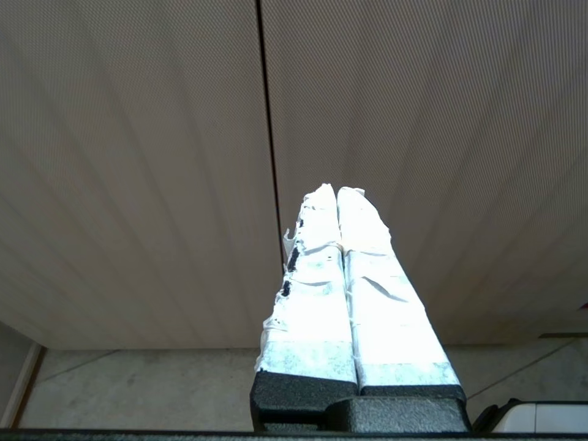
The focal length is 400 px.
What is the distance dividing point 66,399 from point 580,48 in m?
0.839

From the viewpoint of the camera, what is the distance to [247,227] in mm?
370

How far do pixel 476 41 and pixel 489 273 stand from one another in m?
0.310

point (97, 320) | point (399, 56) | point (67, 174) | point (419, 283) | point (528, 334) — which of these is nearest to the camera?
point (399, 56)

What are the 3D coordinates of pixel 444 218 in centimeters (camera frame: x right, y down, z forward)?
(13.8, -0.1, 36.0)

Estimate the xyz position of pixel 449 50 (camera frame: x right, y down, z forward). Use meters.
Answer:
(0.088, -0.096, 0.224)

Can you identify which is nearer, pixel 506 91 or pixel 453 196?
pixel 506 91

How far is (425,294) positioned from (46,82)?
1.457 ft

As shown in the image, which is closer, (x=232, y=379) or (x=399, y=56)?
(x=399, y=56)

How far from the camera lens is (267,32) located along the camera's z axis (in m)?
0.216

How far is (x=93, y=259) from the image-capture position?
1.402 feet

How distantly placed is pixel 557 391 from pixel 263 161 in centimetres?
69.8

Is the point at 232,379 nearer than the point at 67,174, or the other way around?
the point at 67,174

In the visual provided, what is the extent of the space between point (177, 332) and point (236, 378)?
0.161m

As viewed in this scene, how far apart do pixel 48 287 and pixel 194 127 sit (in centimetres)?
35.0

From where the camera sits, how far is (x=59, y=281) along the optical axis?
0.475 m

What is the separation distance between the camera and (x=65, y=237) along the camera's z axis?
394mm

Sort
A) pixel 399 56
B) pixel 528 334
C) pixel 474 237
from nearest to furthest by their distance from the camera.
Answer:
1. pixel 399 56
2. pixel 474 237
3. pixel 528 334

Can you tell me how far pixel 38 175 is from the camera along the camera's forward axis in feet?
1.042

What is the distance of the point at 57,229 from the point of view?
0.382m

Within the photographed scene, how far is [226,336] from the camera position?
2.047 ft

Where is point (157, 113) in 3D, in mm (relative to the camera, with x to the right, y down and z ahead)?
(-89, -70, 263)

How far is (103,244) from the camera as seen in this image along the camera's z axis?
403mm
